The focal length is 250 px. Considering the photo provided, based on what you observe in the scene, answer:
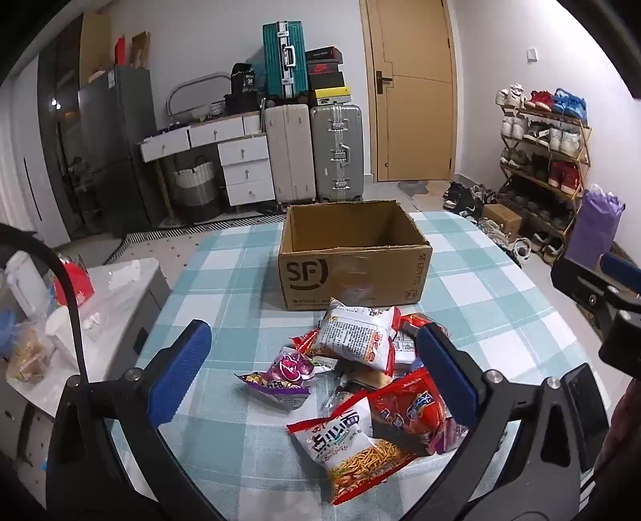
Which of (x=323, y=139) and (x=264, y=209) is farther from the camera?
(x=264, y=209)

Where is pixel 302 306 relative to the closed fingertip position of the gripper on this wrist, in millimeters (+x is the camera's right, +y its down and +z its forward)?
(-19, 59, 287)

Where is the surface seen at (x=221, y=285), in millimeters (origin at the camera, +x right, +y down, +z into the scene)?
(-195, 72, 496)

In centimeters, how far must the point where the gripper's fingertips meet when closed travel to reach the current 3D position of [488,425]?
10.2

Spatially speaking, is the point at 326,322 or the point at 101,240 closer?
the point at 326,322

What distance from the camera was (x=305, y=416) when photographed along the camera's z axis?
0.26 m

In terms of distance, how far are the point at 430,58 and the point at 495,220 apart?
2.07 metres

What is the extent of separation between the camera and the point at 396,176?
8.952 feet

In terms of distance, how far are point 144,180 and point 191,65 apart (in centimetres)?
127.9

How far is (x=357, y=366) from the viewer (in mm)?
292

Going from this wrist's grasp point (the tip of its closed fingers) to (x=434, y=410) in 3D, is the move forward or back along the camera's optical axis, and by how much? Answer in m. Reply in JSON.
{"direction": "forward", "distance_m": 0.045}

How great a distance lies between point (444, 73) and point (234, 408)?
340.7 cm

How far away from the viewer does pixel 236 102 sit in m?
1.68

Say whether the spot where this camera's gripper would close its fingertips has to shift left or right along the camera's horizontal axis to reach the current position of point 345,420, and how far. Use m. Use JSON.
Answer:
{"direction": "right", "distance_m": 0.033}

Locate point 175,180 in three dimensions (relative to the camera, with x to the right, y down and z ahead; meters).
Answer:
(-1.316, -0.684, 2.016)

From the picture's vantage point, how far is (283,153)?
1853 millimetres

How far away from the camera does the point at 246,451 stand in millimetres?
217

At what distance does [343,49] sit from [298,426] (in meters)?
2.82

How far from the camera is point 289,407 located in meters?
0.27

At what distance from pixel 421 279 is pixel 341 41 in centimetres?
263.4

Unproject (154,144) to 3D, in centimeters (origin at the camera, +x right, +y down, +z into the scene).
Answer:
(-141.6, -95.3, 170.9)

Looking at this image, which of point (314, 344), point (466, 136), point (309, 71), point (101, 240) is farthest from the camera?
point (466, 136)

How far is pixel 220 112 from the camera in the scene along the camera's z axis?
1905 mm

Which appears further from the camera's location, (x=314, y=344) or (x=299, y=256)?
(x=299, y=256)

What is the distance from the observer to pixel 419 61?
2002 millimetres

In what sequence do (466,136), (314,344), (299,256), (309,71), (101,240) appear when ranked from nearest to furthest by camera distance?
(314,344) < (299,256) < (309,71) < (101,240) < (466,136)

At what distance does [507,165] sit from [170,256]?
2.91 metres
